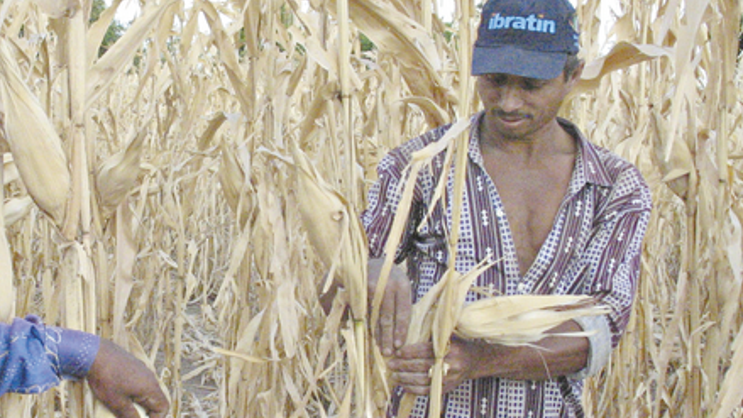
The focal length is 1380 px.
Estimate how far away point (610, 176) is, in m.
2.26
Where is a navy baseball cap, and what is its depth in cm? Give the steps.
Position in the image: (525, 33)
Endpoints: (474, 55), (576, 11)
Size in the image = √((576 − 474)² + (55 − 11)²) = 111 px
True size ≈ 17.1 cm
Depth = focal length × true size ÷ size in the image = 1380 × 17.1 ÷ 111 = 212.6 cm
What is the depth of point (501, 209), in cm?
222.4
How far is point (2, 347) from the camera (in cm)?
169.8
